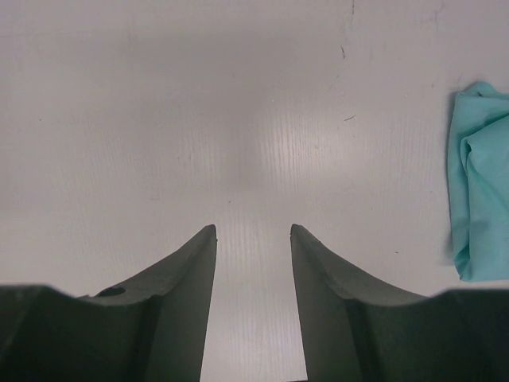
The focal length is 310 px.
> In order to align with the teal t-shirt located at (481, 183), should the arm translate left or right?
right
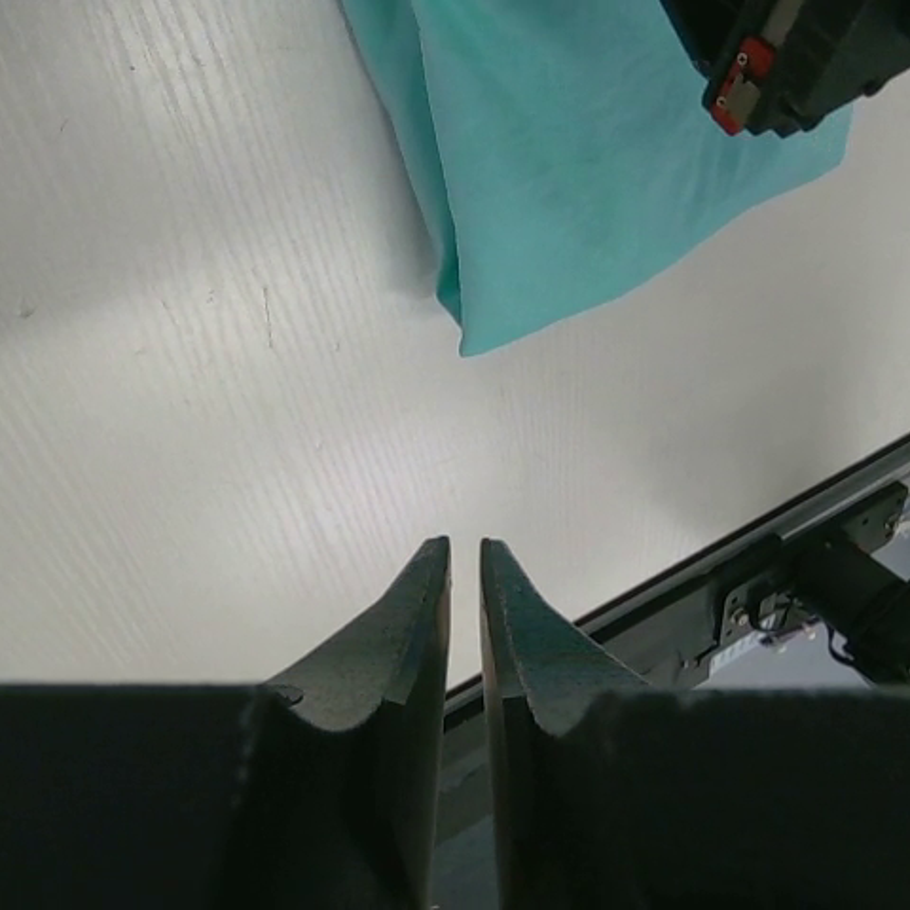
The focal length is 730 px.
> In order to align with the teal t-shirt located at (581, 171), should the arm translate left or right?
right
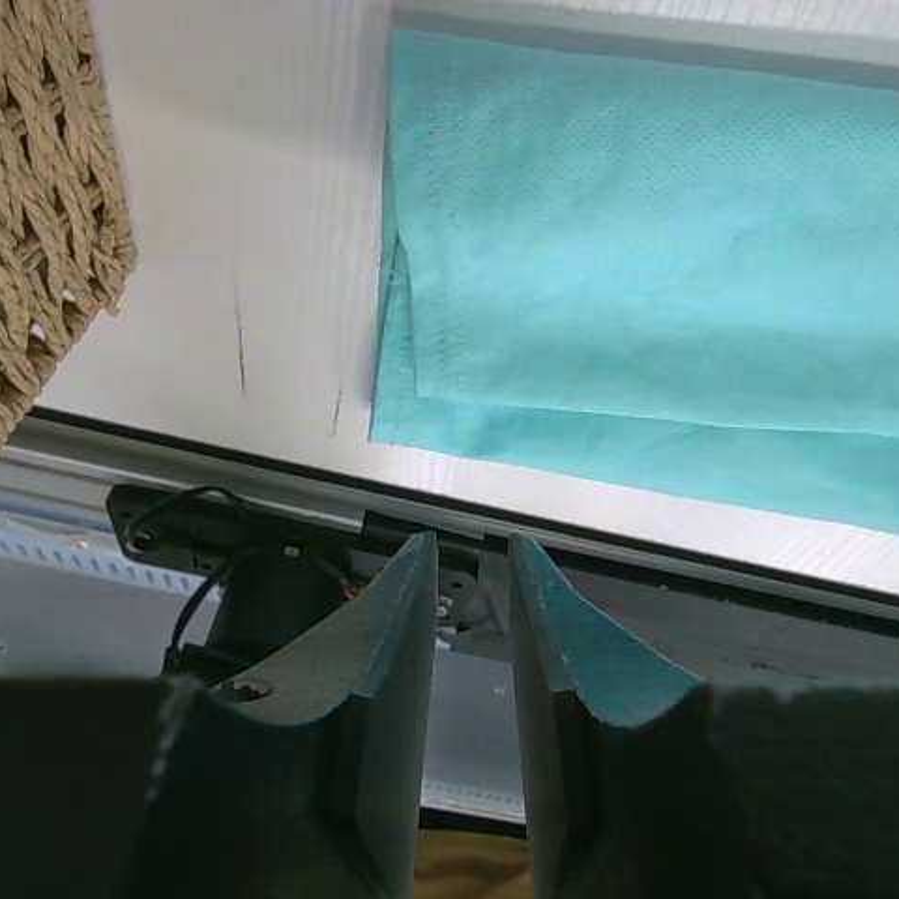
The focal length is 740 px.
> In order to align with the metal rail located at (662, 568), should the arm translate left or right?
right
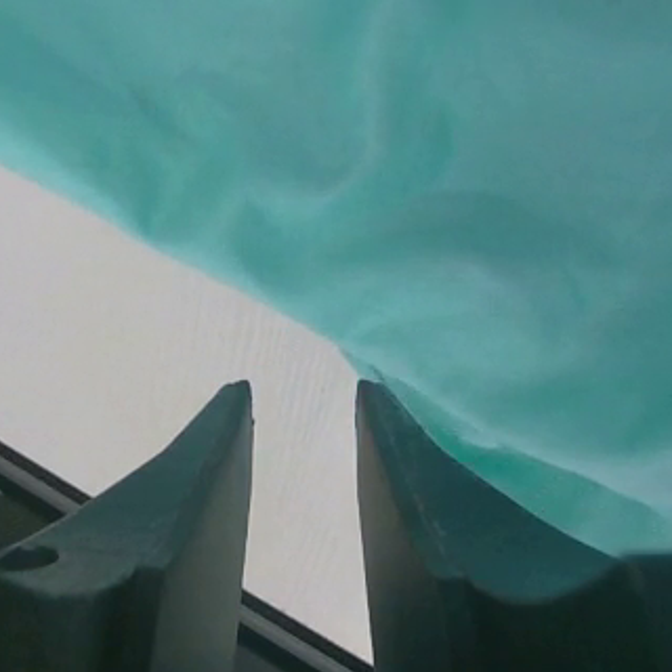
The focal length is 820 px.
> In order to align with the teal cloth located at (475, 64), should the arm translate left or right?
right
